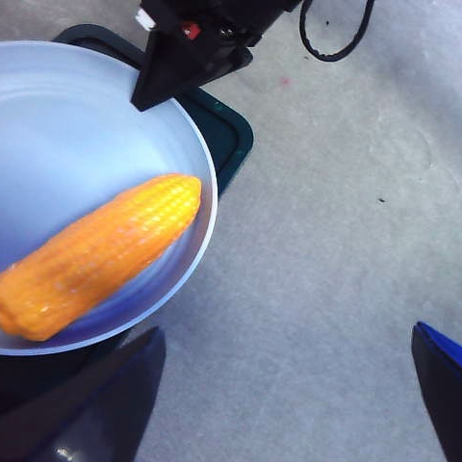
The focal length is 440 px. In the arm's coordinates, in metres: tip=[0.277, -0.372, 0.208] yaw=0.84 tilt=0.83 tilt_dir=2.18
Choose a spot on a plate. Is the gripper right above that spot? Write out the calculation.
Plate: pixel (64, 140)
Spot straight below the gripper: (223, 396)
Offset right in the image: about -0.122 m
Offset up in the image: about 0.162 m
Image right, in the arm's axes = (cos(yaw), sin(yaw)) = (cos(0.84), sin(0.84)) = (0.667, 0.745)
Image up, in the arm's axes = (-sin(yaw), cos(yaw)) = (-0.745, 0.667)
Move = offset right * image right + offset up * image up = -0.122 * (0.667, 0.745) + 0.162 * (-0.745, 0.667) = (-0.202, 0.017) m
New position = tip + move = (0.277, -0.372) + (-0.202, 0.017) = (0.075, -0.355) m
Distance to move = sqrt((-0.202)^2 + 0.017^2) = 0.203 m
Lined up (within 0.02 m)? 0.203 >= 0.02, so no
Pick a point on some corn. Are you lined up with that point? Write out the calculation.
Corn: pixel (104, 249)
Spot straight below the gripper: (223, 396)
Offset right in the image: about -0.078 m
Offset up in the image: about 0.072 m
Image right, in the arm's axes = (cos(yaw), sin(yaw)) = (cos(0.84), sin(0.84)) = (0.667, 0.745)
Image up, in the arm's axes = (-sin(yaw), cos(yaw)) = (-0.745, 0.667)
Move = offset right * image right + offset up * image up = -0.078 * (0.667, 0.745) + 0.072 * (-0.745, 0.667) = (-0.106, -0.010) m
New position = tip + move = (0.277, -0.372) + (-0.106, -0.010) = (0.171, -0.382) m
Distance to move = sqrt((-0.106)^2 + (-0.010)^2) = 0.106 m
Lined up (within 0.02 m)? 0.106 >= 0.02, so no
